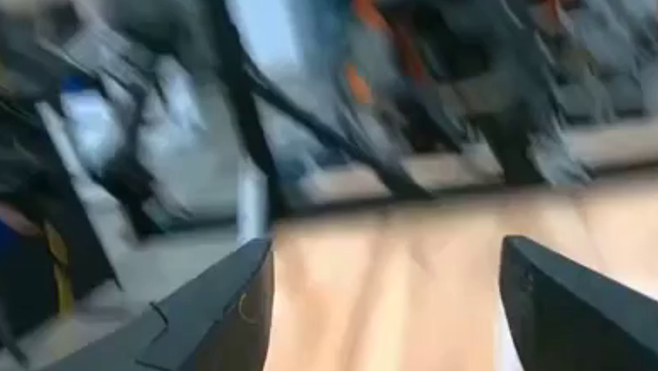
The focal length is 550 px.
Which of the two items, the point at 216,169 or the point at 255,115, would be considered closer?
the point at 255,115

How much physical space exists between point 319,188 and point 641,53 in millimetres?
1824

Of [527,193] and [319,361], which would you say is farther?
[527,193]

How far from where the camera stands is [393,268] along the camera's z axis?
63.6 centimetres

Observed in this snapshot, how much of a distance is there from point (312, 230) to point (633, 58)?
6.199ft

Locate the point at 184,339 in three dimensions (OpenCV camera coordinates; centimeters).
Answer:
(-1.7, 1.8, 6.6)

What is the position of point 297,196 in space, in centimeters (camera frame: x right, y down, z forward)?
(-5.0, 1.7, 87.6)

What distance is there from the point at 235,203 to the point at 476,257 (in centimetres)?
44.1

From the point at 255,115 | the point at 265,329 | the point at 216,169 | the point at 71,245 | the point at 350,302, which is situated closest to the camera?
the point at 265,329

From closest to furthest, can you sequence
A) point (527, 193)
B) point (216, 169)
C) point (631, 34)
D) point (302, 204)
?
1. point (527, 193)
2. point (302, 204)
3. point (216, 169)
4. point (631, 34)

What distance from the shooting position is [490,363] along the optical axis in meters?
0.46

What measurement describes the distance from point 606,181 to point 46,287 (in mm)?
2348

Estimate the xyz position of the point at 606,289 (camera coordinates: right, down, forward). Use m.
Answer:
(0.041, 0.015, 0.081)

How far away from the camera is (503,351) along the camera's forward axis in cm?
46.8

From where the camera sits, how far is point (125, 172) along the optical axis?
858 mm

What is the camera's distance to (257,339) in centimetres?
9.1

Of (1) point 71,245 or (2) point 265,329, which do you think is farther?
(1) point 71,245

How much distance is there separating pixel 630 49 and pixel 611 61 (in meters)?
0.08

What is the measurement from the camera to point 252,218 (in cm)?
77.5

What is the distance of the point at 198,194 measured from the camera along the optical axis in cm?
96.4

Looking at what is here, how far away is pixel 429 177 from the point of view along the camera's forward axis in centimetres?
79.4

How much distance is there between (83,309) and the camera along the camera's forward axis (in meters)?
2.52

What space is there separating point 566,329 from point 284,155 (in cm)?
76.3
